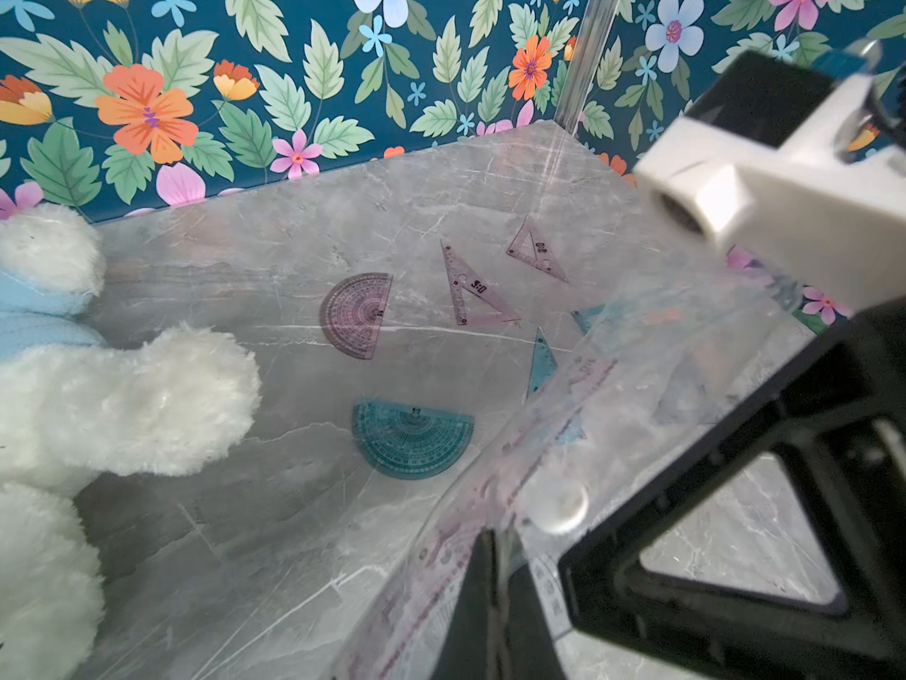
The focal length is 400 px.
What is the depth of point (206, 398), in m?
0.207
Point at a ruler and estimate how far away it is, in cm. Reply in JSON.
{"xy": [466, 280], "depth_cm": 44.2}
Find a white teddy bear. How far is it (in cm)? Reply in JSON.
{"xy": [64, 409], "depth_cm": 20.5}
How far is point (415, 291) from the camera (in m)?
0.417
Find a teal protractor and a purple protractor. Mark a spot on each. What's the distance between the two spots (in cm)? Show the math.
Teal protractor: pixel (410, 439), depth ≈ 32.5 cm
Purple protractor: pixel (354, 302), depth ≈ 39.2 cm
Difference in the image plane ≈ 12.8 cm
Depth difference = 39.2 - 32.5 = 6.7 cm
Distance = √(difference in the image plane² + depth difference²) = √(12.8² + 6.7²) = 14.4 cm
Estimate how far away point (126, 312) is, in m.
0.336
